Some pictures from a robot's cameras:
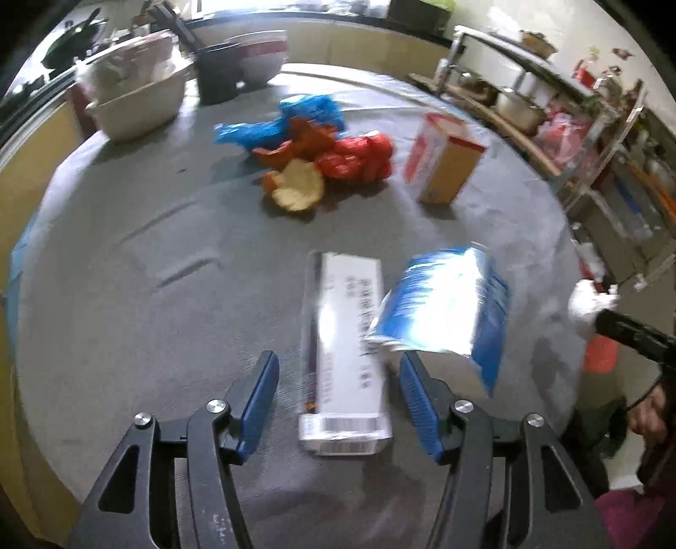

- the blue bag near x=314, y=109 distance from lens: 18.3 cm
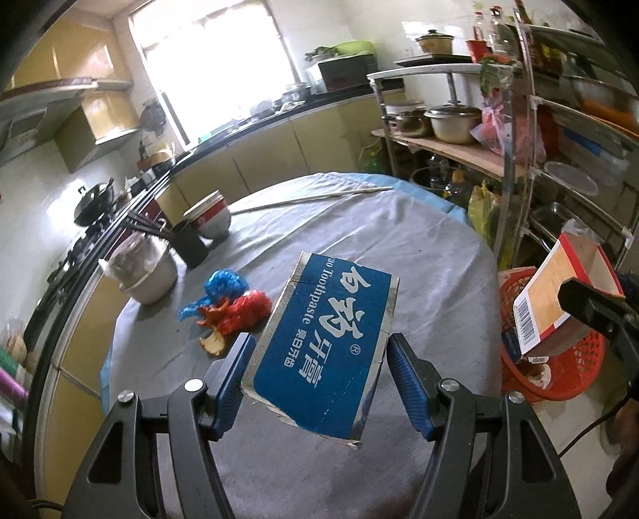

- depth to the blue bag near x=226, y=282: 37.5 cm
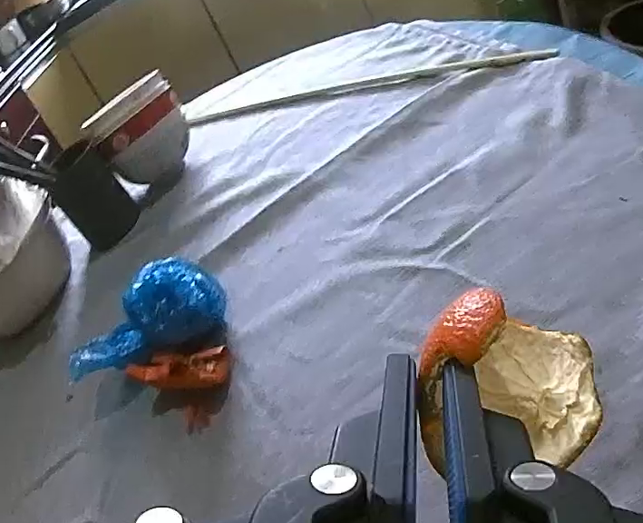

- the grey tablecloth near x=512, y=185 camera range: 38.6 cm
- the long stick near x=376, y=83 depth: 58.6 cm
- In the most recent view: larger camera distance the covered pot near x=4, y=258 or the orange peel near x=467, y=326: the covered pot
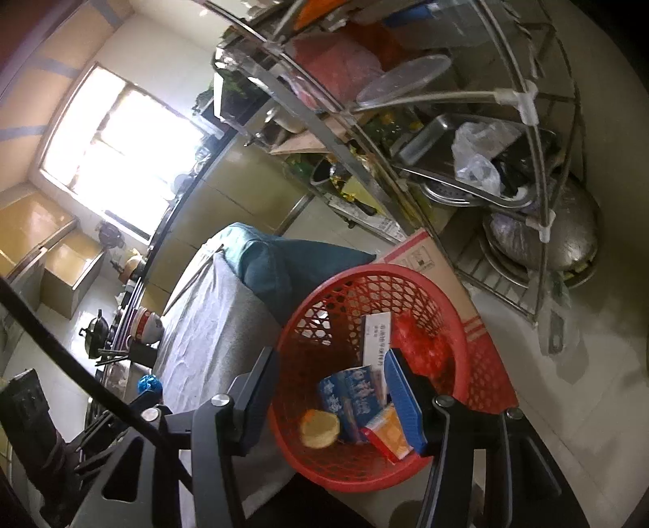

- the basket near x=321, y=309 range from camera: 33.0 cm
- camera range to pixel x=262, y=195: 158.2 cm
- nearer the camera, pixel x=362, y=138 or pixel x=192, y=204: pixel x=362, y=138
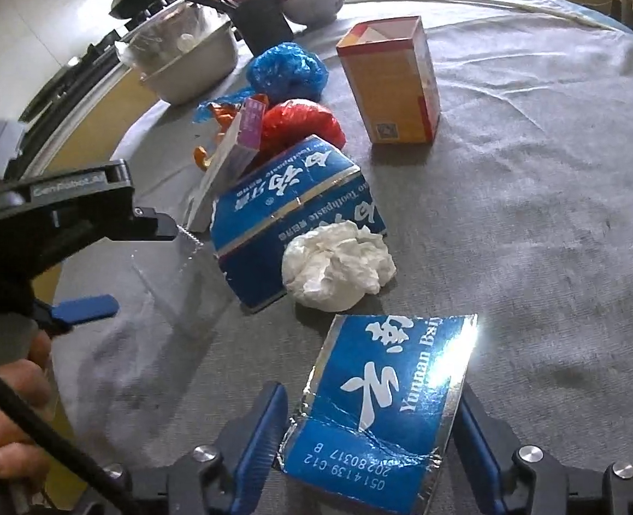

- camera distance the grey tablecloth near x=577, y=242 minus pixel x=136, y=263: -15.0 cm
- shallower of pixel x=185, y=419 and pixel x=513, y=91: pixel x=185, y=419
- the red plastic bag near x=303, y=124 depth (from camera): 20.7 cm
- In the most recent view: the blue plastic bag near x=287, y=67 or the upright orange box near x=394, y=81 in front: the upright orange box
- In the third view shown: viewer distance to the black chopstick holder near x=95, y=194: 56.5 cm
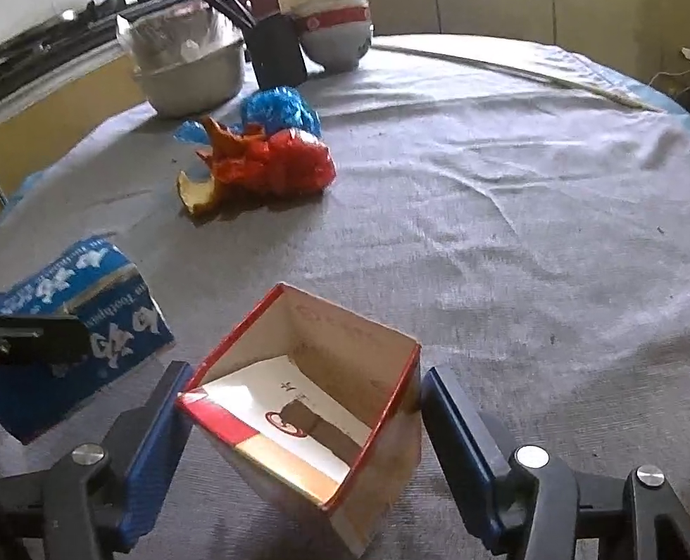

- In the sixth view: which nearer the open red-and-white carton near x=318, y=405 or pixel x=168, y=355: the open red-and-white carton near x=318, y=405
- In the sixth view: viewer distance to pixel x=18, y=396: 13.8 cm
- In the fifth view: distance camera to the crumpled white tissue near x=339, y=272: 14.5 cm
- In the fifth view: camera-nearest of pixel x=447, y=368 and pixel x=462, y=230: pixel x=447, y=368
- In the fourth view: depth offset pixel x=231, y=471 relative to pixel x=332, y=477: -13.2 cm
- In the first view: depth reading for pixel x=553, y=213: 27.8 cm
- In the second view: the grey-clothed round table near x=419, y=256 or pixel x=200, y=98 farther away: pixel x=200, y=98
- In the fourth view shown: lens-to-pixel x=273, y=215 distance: 167.9 cm
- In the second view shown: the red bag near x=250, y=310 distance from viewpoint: 34.3 cm
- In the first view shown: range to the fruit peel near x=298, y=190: 17.5 cm
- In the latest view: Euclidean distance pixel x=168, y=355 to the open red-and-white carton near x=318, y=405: 15.2 cm
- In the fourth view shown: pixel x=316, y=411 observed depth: 27.0 cm
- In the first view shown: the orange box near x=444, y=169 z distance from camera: 18.6 cm
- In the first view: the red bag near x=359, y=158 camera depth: 17.9 cm
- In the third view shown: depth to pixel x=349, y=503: 7.8 cm
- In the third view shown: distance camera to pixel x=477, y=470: 8.0 cm
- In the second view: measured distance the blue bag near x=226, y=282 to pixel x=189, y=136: 203.5 cm
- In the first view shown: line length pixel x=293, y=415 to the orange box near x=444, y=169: 21.0 cm
